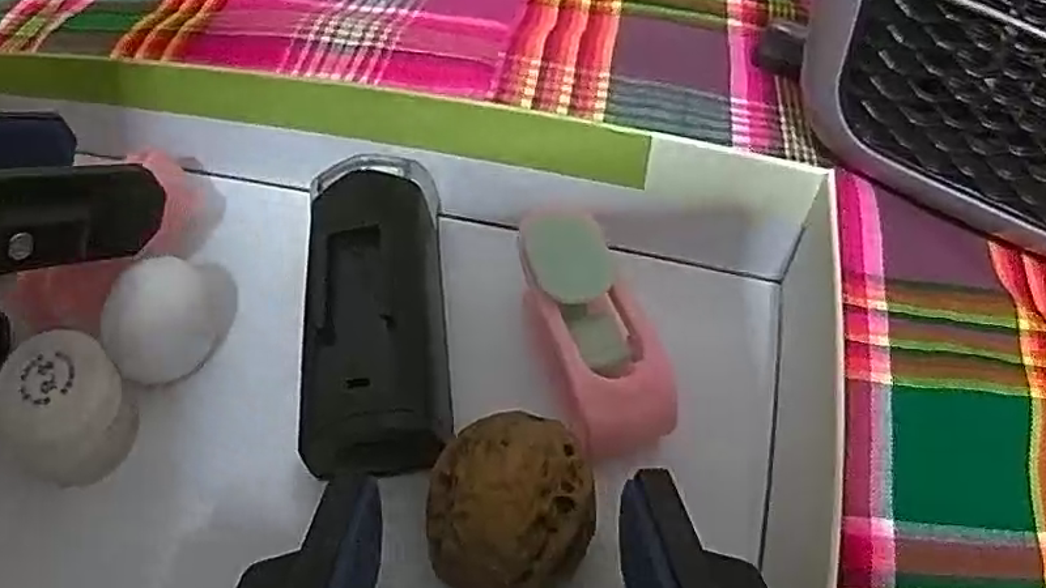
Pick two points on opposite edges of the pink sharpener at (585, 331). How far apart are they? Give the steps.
True size ~ 1.9 cm
Edge pixels: (542, 349), (640, 310)
Apparent size = sqrt((640 - 542)**2 + (349 - 310)**2) = 105 px
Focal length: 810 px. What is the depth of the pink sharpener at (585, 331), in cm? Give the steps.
Depth = focal length * true size / apparent size = 810 * 1.9 / 105 = 14.7 cm
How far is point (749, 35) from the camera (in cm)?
24.7
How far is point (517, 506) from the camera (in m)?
0.117
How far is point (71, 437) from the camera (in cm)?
13.4
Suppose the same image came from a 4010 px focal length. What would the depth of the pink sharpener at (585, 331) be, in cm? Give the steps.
Depth = focal length * true size / apparent size = 4010 * 1.9 / 105 = 72.6 cm
